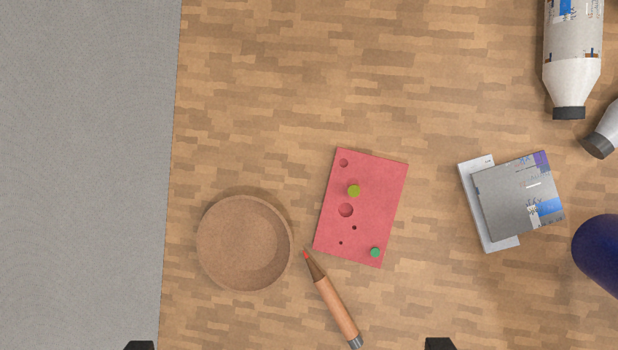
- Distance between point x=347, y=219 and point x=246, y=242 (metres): 0.14
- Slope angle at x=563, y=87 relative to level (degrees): 45
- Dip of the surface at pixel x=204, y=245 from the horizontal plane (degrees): 47
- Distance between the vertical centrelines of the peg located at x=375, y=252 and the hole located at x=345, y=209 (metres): 0.06
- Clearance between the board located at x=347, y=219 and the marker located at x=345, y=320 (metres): 0.01
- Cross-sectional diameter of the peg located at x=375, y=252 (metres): 0.01
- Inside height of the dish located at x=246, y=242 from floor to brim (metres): 0.02
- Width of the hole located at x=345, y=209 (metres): 0.02
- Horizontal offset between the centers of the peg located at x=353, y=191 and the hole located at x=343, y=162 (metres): 0.04
